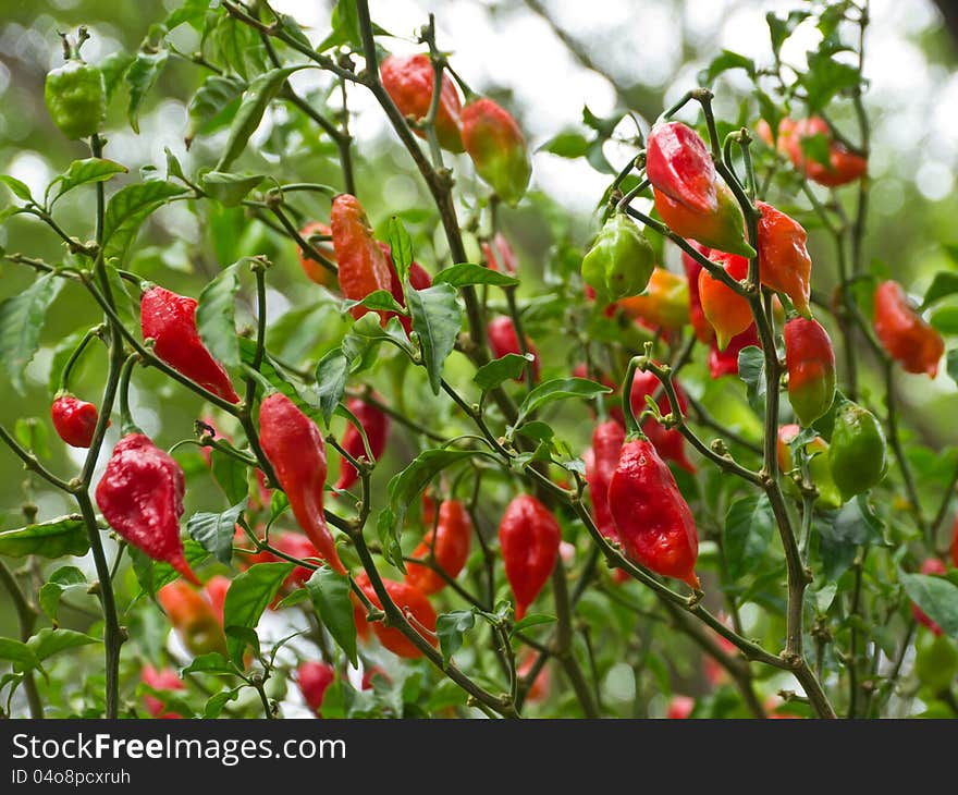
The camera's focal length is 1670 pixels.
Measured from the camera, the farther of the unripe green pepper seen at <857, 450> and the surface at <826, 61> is the surface at <826, 61>.
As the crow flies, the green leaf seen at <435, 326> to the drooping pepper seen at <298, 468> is 7.1 cm.
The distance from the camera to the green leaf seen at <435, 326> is 59.0 cm.
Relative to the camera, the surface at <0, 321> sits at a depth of 57.9 cm.
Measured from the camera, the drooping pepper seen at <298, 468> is 56.9 cm away.
